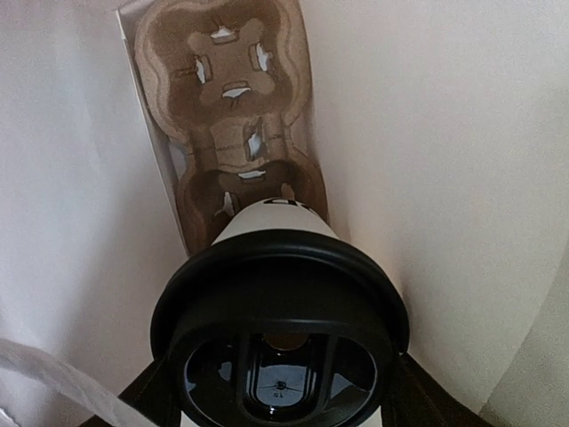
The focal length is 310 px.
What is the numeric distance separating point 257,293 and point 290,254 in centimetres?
1.4

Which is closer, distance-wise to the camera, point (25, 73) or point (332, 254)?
point (332, 254)

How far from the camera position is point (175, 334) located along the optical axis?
0.076m

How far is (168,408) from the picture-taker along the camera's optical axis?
7.3 cm

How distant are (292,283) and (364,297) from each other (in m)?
0.021

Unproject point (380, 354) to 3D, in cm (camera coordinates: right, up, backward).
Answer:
(2.7, -3.8, -7.2)

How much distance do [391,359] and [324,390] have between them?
20 mm

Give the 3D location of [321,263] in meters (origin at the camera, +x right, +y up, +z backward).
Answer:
(0.012, -0.015, -0.084)

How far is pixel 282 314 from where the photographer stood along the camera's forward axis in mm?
68

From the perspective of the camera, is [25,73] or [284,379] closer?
[284,379]

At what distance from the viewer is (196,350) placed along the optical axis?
0.073 m

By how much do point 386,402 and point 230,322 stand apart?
2.20 inches

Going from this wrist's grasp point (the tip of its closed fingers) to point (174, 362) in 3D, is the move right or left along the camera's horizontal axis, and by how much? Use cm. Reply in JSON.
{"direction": "left", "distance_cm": 2.9}

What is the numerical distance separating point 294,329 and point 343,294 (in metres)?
0.018

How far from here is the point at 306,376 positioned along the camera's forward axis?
77 mm

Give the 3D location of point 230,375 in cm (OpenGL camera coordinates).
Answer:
(-1.3, -4.6, -7.6)

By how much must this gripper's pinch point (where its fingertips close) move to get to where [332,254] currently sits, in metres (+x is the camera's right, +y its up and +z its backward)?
(0.014, 0.040, 0.012)

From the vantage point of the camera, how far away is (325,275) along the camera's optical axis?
82 millimetres

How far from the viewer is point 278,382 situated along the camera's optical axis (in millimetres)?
77

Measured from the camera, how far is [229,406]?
76 millimetres

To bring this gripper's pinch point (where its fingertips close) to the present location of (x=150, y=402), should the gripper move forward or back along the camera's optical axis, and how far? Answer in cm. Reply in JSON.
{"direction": "back", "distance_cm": 2.9}

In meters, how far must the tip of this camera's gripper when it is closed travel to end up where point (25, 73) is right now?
0.220

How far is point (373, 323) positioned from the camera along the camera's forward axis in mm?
74
